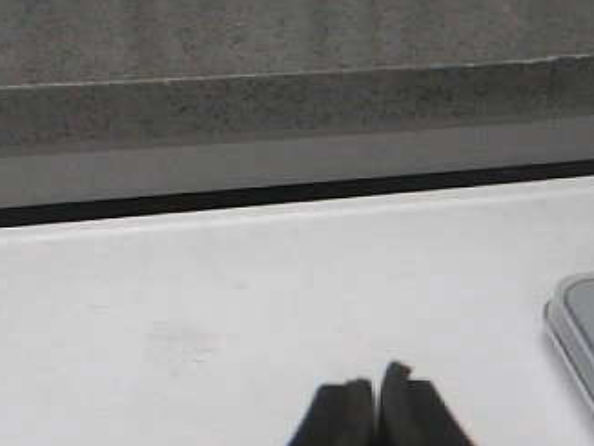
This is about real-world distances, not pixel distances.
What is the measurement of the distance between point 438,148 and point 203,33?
176 mm

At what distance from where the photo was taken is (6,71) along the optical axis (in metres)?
0.548

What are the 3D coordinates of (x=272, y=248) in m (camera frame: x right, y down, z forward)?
(-0.015, 0.016, 0.563)

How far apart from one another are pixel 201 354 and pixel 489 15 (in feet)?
1.062

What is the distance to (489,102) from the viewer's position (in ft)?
1.893

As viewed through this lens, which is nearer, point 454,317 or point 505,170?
point 454,317

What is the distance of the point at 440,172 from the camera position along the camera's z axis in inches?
24.55

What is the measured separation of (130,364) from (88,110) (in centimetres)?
16.1

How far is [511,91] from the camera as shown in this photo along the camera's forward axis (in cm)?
57.4

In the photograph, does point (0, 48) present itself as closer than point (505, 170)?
Yes

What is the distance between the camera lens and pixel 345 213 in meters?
0.596

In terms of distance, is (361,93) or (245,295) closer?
(245,295)

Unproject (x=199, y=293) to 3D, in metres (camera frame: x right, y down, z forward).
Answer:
(-0.056, 0.041, 0.525)

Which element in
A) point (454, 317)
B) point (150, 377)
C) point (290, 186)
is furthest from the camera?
point (290, 186)

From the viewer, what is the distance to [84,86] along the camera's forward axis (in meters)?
0.535

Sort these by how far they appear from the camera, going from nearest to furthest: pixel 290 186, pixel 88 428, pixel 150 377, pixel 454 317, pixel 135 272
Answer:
pixel 88 428 → pixel 150 377 → pixel 454 317 → pixel 135 272 → pixel 290 186

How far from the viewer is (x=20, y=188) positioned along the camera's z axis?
58.4 cm

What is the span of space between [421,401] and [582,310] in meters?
0.368

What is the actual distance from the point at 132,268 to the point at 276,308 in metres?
0.095

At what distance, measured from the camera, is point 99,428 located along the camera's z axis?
0.438 m

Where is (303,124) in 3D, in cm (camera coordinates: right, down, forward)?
(0.4, -6.2, 56.9)

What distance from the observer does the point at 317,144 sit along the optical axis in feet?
1.955

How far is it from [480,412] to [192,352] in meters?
0.155
